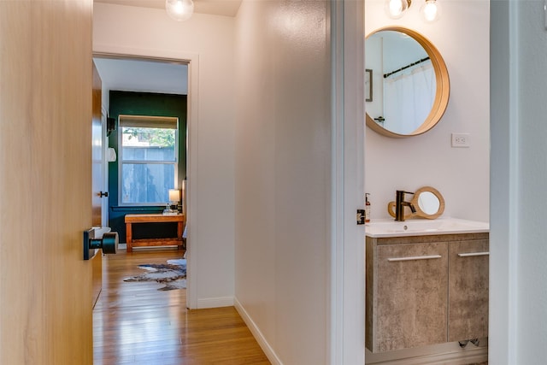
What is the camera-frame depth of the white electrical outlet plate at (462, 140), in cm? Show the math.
Opposite edges: (451, 140), (470, 140)
True size across the view ≈ 14.2 cm
Size in the image = 470 - 451 = 19 px
Focal length ≈ 360 px
Depth = focal length × true size / size in the image = 360 × 14.2 / 19 = 269.1 cm
